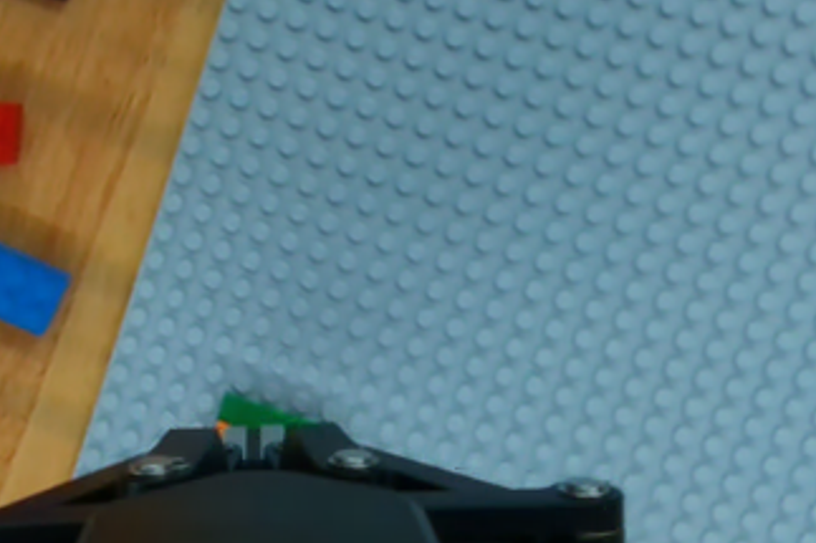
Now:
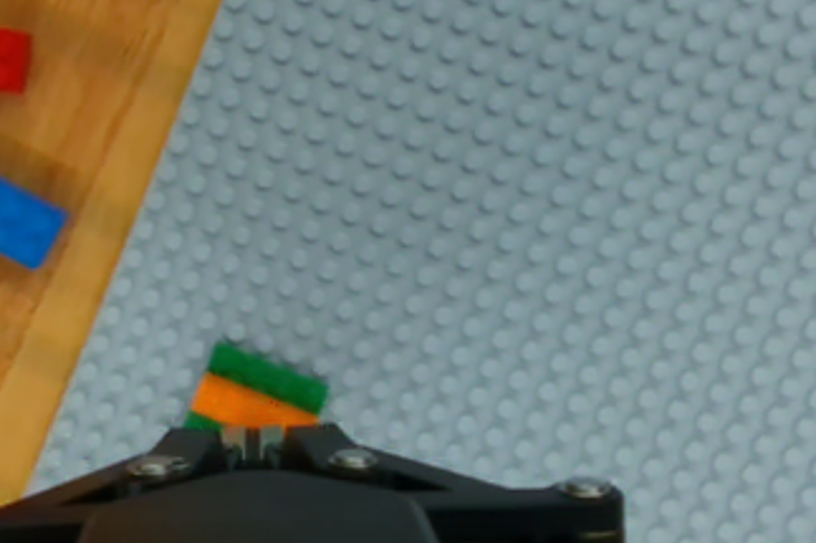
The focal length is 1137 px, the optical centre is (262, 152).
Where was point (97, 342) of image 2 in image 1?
[107, 400]
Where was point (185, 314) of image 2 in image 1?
[192, 368]
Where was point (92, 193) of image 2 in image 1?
[91, 255]
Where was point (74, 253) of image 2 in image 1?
[78, 315]
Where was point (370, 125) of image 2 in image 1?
[359, 173]
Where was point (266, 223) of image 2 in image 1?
[265, 275]
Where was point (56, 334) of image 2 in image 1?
[66, 393]
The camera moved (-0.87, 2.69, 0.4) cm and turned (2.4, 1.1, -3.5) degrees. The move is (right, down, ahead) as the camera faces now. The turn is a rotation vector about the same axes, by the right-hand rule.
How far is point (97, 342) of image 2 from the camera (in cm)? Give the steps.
Match in image 1: (107, 400)
Lens distortion: small
Without the rotation = (107, 400) rotated by (-2.4, -1.1, 3.5) degrees = (67, 440)
Disparity in y = 440 - 342 = 98 px
Pixels from centre = 440 - 152 = 288 px
Depth = (focal length * move down - pixels from centre * move ahead) / disparity = (1137 * 2.69 - 288 * 0.4) / 98 = (3058.53 - 115.2) / 98 = 2943.33 / 98 = 30.0 cm
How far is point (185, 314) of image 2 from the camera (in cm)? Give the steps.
Match in image 1: (192, 368)
Lens distortion: small
Without the rotation = (192, 368) rotated by (-2.4, -1.1, 3.5) degrees = (155, 413)
Disparity in y = 413 - 314 = 99 px
Pixels from centre = 413 - 152 = 261 px
Depth = (focal length * move down - pixels from centre * move ahead) / disparity = (1137 * 2.69 - 261 * 0.4) / 99 = (3058.53 - 104.4) / 99 = 2954.13 / 99 = 29.8 cm
